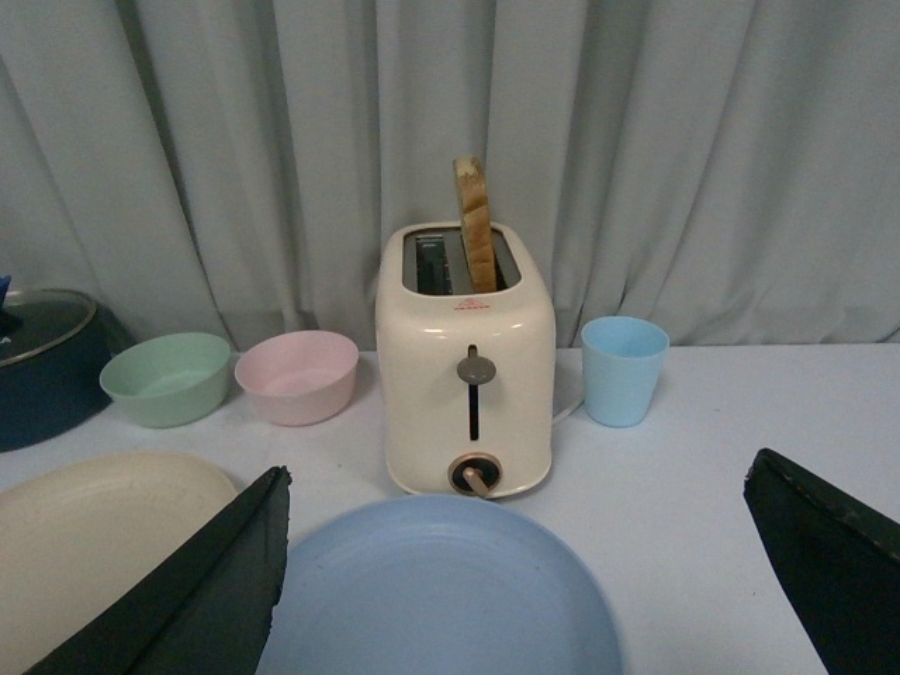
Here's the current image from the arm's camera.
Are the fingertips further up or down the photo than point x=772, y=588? In the photo, the fingertips appear further up.
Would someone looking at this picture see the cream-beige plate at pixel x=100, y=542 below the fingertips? Yes.
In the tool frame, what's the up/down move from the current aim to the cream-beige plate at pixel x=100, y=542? Approximately 267 mm down.
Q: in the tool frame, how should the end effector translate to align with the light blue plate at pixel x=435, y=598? That's 19 mm left and 260 mm down.
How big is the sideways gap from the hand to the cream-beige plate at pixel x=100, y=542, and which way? 271 mm left to line up with the cream-beige plate at pixel x=100, y=542.
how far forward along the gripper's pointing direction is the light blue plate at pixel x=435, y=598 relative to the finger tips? 159 mm or so.
